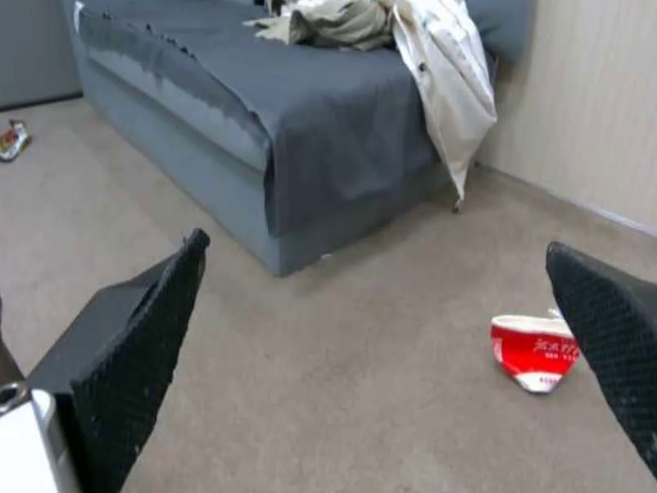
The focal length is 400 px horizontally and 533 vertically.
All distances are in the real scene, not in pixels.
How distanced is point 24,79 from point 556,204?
6.359ft

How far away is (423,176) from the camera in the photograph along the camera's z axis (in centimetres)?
99.9

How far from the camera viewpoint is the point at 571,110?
1.002 meters

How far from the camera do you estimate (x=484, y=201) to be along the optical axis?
1.061 meters

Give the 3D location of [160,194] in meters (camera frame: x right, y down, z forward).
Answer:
(-0.447, -0.102, 1.095)

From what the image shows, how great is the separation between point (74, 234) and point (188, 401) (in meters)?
0.559

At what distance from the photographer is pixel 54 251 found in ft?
2.935

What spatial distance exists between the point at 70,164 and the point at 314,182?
934 millimetres

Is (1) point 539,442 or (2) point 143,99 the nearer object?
(1) point 539,442

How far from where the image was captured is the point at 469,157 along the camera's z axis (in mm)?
954

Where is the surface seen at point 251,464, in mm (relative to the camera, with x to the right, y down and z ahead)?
(-100, 212, 516)

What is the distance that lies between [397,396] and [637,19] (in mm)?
847

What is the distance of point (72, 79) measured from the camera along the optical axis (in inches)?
67.94

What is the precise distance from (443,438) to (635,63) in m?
0.823

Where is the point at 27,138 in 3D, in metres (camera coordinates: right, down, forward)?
(-0.988, -0.266, 1.362)

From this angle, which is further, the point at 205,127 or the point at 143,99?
the point at 143,99

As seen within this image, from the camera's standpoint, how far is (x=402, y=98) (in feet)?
2.663

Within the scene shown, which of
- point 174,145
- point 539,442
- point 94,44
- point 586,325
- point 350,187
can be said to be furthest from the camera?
point 94,44

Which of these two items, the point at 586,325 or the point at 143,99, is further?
the point at 143,99

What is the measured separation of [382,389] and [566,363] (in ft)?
0.927

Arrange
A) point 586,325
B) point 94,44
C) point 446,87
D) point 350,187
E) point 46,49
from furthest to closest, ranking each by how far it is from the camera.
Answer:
point 46,49, point 94,44, point 446,87, point 350,187, point 586,325

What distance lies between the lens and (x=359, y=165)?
0.774m

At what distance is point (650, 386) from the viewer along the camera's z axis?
80 millimetres
